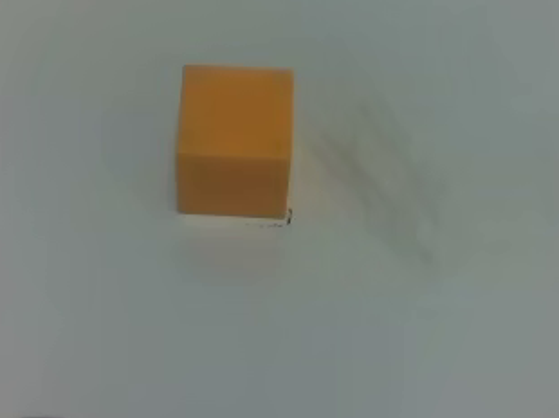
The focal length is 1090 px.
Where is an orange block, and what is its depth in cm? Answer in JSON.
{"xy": [235, 128], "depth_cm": 29.3}
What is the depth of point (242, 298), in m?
0.308
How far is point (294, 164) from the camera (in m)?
0.333
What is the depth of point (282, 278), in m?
0.312
